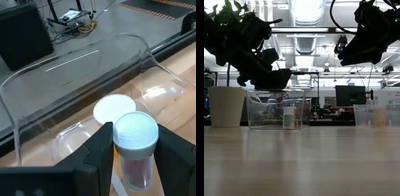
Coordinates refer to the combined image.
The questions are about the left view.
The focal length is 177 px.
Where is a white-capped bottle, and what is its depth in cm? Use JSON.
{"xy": [135, 147], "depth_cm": 8.6}
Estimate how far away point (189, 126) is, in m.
0.24
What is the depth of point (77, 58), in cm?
22.3
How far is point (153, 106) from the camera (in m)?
0.27
